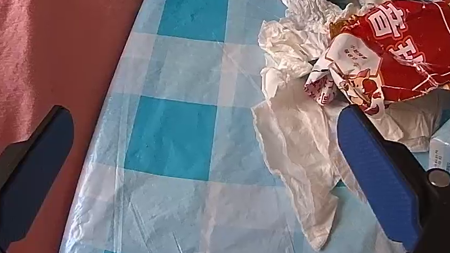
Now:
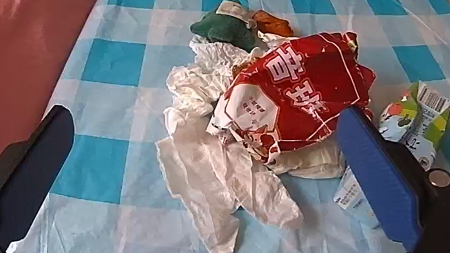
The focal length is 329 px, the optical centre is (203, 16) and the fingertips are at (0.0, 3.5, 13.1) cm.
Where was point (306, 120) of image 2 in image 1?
[410, 72]
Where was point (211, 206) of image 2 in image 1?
[312, 182]
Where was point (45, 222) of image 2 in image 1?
[118, 204]
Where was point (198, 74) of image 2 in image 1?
[292, 30]
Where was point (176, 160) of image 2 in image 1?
[274, 129]
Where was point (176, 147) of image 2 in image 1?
[274, 114]
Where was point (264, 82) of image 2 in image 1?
[366, 36]
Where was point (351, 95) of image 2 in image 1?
out of view
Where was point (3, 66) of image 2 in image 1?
[66, 20]
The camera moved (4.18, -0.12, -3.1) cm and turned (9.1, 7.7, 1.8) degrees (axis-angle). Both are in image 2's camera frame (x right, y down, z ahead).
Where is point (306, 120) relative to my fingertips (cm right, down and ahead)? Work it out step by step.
Same point in image 1: (410, 72)
Lens distortion: too large to triangulate
Estimated depth ~ 22.0 cm
Right of the camera ~ 7.4 cm
Down from the camera ~ 7.5 cm
From the fingertips = (right, down, depth) - fingertips = (7.4, 7.5, 22.0) - (0.0, 3.5, 13.1) = (7.4, 4.0, 8.9) cm
Would the fingertips close on that exact spot? no
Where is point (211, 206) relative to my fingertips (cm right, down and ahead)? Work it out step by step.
Same point in image 1: (312, 182)
Lens distortion: too large to triangulate
Estimated depth ~ 19.7 cm
Right of the camera ~ 0.6 cm
Down from the camera ~ 12.9 cm
From the fingertips = (right, down, depth) - fingertips = (0.6, 12.9, 19.7) - (0.0, 3.5, 13.1) = (0.6, 9.4, 6.6) cm
Would the fingertips close on that exact spot? no
